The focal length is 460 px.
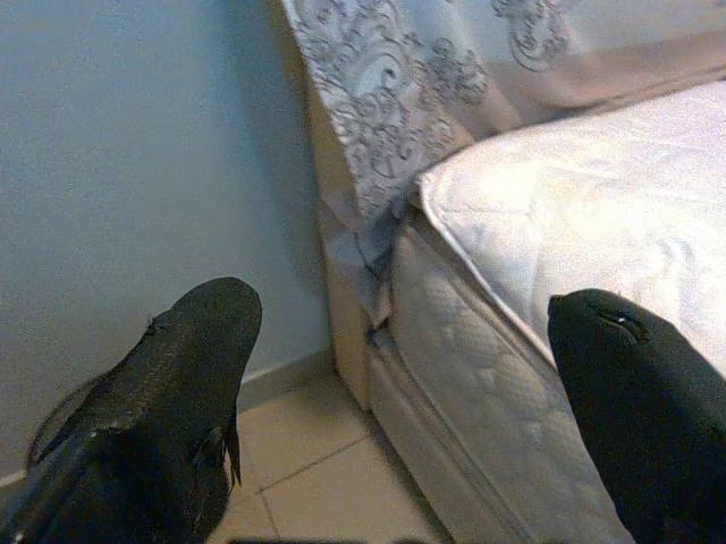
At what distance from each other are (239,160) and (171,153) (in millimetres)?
89

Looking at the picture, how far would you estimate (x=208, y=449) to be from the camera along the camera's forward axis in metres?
0.073

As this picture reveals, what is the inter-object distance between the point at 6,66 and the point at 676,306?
69.7cm

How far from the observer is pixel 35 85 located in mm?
504

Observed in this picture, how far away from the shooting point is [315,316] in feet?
2.784

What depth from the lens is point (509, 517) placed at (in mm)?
539

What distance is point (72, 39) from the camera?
0.498 meters

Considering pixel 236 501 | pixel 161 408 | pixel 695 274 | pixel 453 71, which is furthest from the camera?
pixel 236 501

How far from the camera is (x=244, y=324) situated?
0.092 meters

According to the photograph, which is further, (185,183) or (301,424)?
(301,424)

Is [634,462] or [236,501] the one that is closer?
[634,462]

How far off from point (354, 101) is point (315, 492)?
2.106ft

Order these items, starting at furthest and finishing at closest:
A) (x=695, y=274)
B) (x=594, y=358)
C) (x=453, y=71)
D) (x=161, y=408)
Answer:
1. (x=453, y=71)
2. (x=695, y=274)
3. (x=594, y=358)
4. (x=161, y=408)

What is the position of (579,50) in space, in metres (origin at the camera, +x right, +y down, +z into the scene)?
(0.282, -0.297, 0.608)

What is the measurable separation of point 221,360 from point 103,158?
598 mm

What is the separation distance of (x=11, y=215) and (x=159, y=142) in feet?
0.638

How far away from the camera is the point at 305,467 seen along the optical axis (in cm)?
81.7

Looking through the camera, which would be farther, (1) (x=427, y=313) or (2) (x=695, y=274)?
(1) (x=427, y=313)

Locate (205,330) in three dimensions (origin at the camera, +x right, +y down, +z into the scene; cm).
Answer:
(-2.6, 0.9, 7.5)

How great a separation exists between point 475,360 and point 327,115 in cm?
30.8

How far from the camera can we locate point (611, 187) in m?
0.509

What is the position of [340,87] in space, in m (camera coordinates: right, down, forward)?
(-0.026, -0.187, 0.465)

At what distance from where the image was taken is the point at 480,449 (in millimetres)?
550
